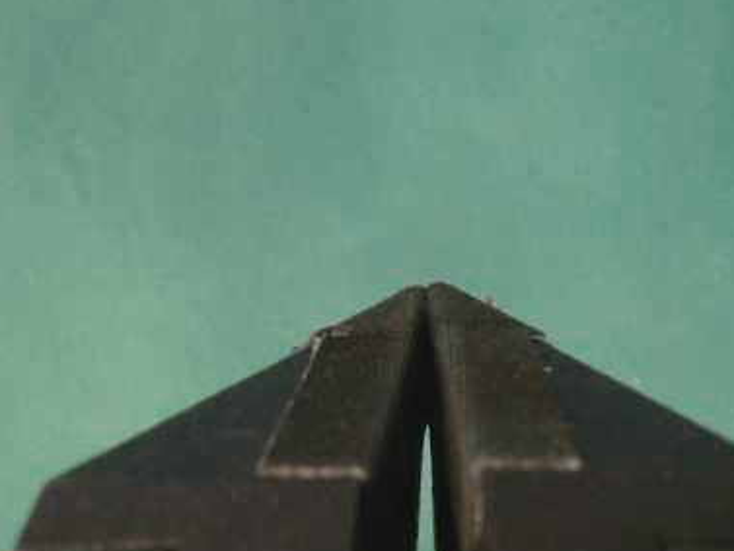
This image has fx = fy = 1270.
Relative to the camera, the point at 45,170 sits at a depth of 11.8 in.
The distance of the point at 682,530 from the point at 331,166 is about 9.3 in.
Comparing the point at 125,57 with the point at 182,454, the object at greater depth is the point at 125,57.
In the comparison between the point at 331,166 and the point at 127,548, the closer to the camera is the point at 127,548.
